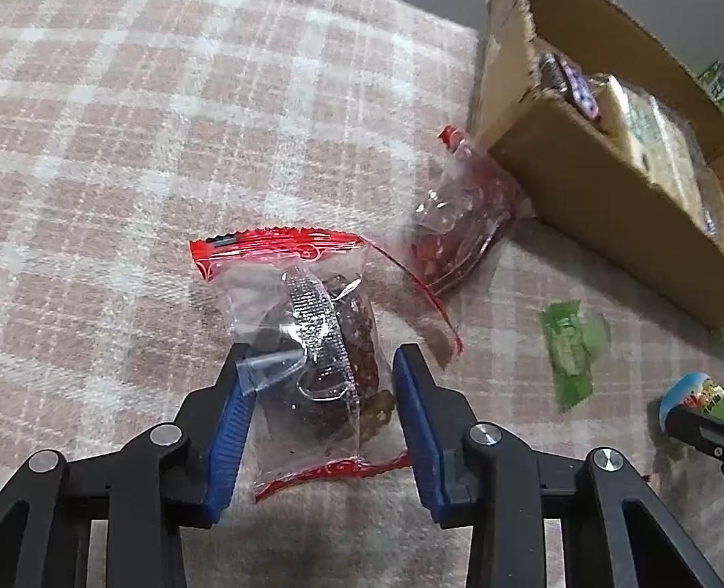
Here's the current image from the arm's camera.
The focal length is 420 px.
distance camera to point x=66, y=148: 0.127 m.
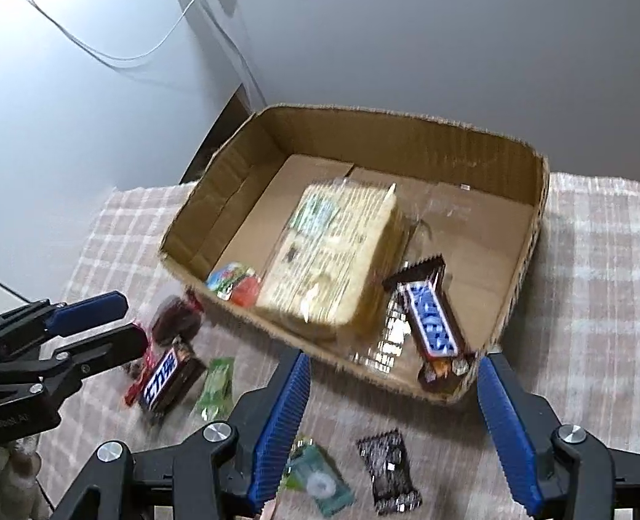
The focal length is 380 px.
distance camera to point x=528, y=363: 0.200 m.
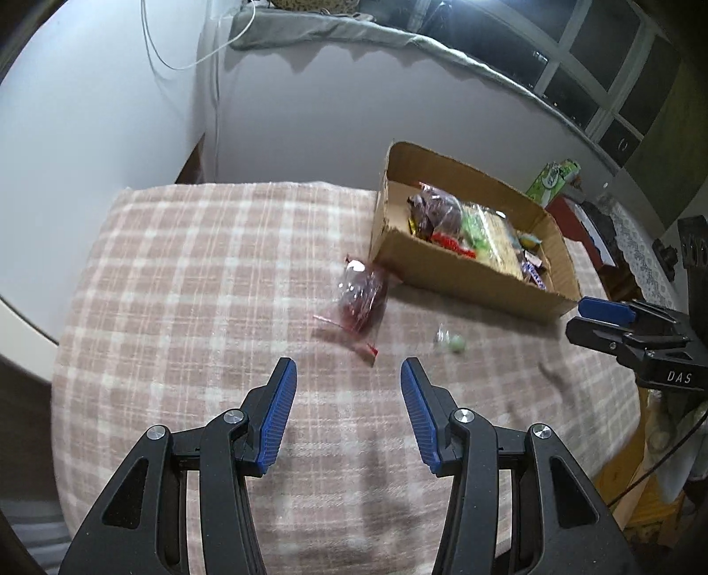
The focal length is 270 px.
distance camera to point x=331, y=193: 0.297 m.
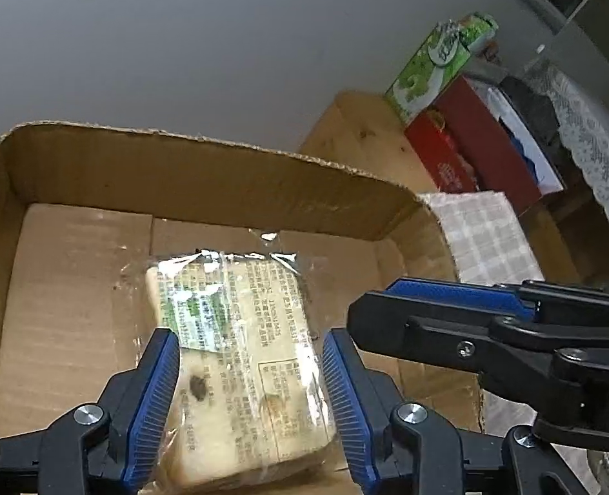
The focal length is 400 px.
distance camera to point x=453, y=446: 0.068 m.
